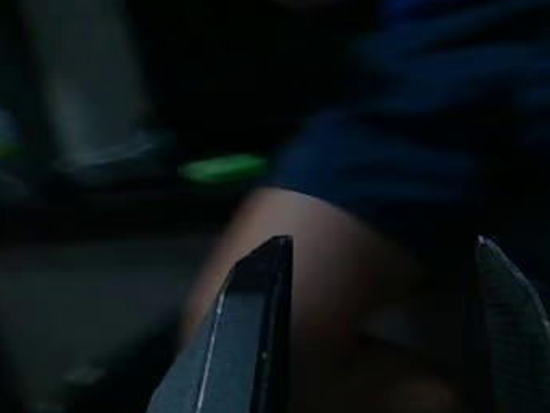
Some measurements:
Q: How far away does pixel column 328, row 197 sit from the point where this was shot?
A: 52.5 cm
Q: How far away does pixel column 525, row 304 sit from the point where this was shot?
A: 9.1 cm
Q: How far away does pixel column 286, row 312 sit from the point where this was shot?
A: 11.3 cm
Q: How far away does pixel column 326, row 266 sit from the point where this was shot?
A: 51.7 cm
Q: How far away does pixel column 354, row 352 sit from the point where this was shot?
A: 53.5 cm
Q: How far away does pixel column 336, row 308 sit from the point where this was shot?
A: 51.6 cm
